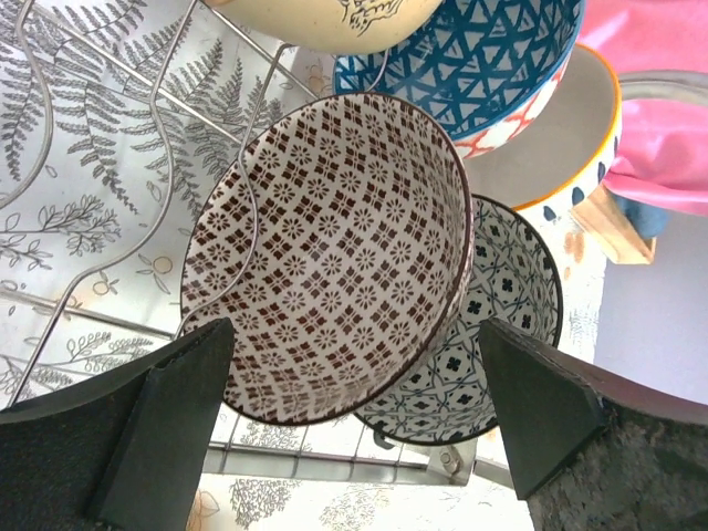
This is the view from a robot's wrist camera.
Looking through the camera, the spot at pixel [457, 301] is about 111 mm away.
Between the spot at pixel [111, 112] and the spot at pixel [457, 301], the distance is 166 mm.
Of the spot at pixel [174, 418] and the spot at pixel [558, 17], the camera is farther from the spot at pixel [558, 17].
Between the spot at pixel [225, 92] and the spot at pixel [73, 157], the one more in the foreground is the spot at pixel [73, 157].
